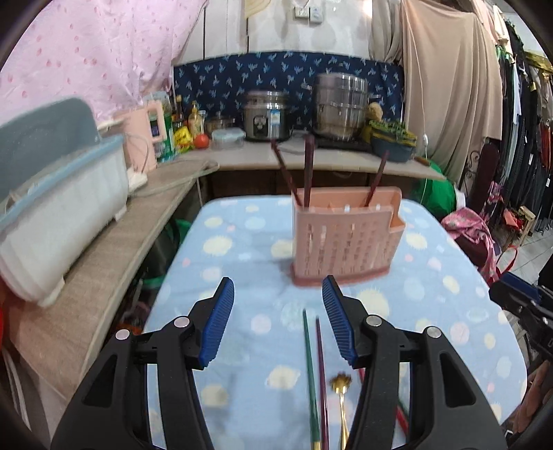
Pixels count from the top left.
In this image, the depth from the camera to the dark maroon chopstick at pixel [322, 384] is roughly 8.1 in.
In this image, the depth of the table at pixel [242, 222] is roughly 19.9 in.
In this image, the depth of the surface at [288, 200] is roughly 23.3 in.
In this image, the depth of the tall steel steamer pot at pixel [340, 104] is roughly 31.7 in.
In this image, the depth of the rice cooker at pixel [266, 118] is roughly 35.9 in.
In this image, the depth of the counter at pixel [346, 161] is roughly 31.6 in.
